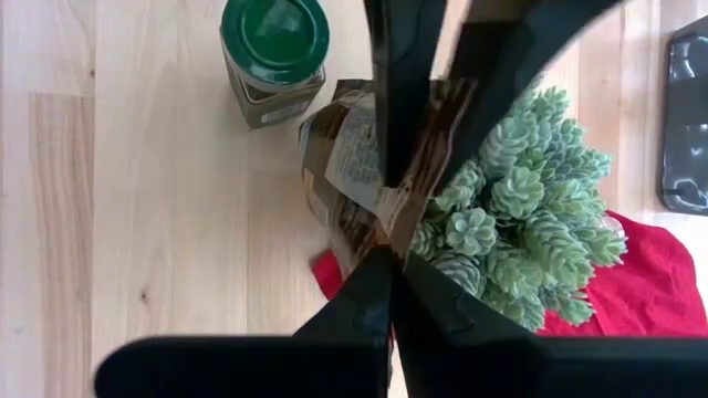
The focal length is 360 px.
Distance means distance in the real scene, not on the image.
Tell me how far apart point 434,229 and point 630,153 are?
11.59 inches

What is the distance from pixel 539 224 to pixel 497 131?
0.140 feet

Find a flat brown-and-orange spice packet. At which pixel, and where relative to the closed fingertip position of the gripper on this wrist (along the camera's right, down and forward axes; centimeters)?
(360, 166), offset (-0.8, -3.1, 2.5)

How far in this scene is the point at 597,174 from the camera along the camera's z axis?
181 millimetres

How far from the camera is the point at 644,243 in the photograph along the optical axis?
0.289 meters

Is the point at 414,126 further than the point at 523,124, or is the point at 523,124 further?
the point at 523,124

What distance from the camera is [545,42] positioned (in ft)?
0.267

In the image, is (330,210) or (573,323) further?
(573,323)

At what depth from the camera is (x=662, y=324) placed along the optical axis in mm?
287

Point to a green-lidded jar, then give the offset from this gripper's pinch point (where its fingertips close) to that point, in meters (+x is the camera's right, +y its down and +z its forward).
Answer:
(274, 55), offset (-0.042, -0.077, 0.036)

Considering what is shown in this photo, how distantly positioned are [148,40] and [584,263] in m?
0.271

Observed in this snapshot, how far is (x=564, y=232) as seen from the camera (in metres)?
0.143

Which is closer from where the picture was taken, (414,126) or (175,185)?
(414,126)

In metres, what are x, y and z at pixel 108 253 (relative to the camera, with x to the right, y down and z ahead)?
(-0.155, 0.034, 0.225)

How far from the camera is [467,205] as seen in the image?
14.0 centimetres

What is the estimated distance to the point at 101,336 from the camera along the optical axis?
0.225m

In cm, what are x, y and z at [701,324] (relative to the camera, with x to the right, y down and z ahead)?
(29.9, 10.6, 30.4)

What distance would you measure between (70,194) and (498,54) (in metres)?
0.251

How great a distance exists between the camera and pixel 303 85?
6.22 inches
